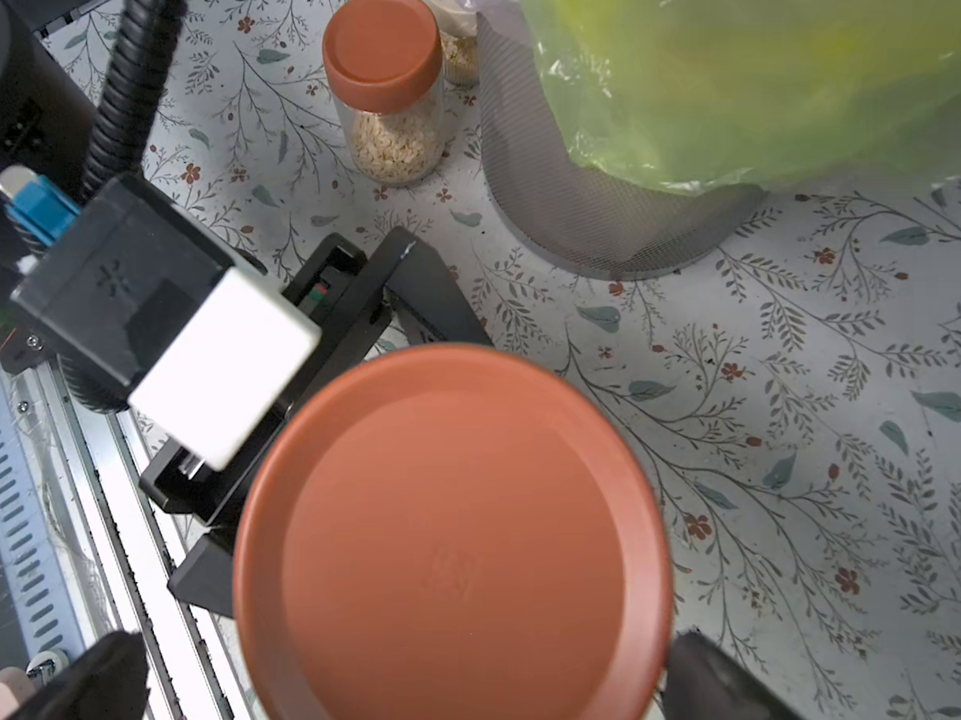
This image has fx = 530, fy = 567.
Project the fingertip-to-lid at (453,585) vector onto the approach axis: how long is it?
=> 0.009 meters
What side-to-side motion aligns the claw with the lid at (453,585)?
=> right 0.008 meters
